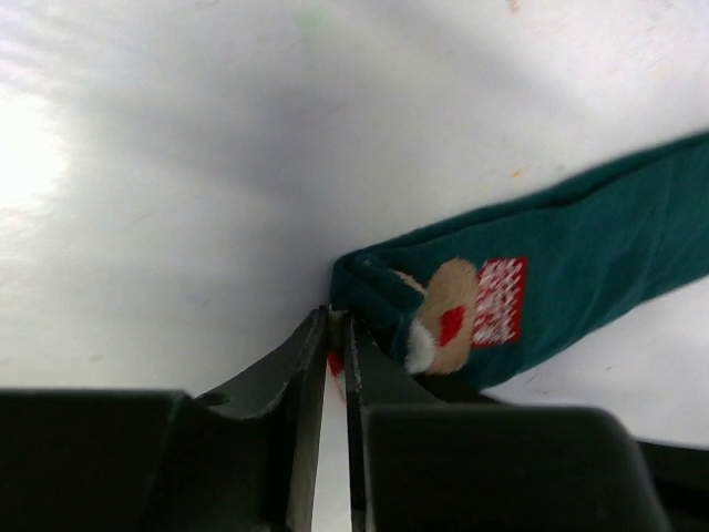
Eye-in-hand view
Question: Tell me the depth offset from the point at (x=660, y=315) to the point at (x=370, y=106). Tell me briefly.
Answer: Depth difference is -11.9 cm.

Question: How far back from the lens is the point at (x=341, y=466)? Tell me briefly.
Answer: Its depth is about 19.6 cm.

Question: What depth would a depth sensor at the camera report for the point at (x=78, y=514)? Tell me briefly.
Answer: Approximately 3.1 cm.

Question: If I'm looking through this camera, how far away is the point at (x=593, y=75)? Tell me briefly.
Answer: Approximately 15.2 cm.

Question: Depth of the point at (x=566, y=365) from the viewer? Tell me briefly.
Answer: The depth is 23.1 cm.

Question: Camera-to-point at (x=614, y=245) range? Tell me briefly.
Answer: That's 18.6 cm.

